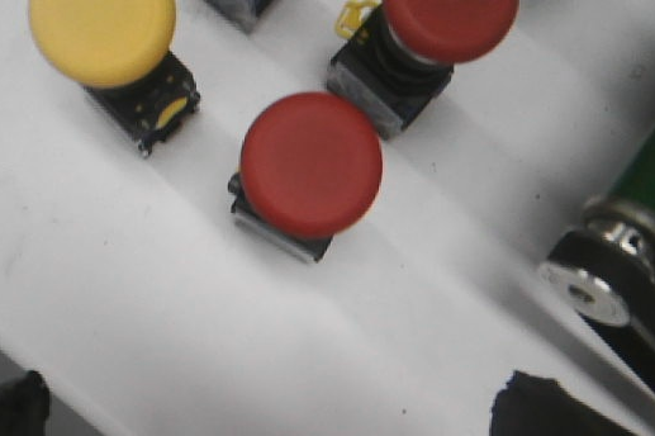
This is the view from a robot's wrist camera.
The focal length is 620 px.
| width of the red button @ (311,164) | 3.7 centimetres |
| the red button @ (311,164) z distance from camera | 16.2 centimetres |
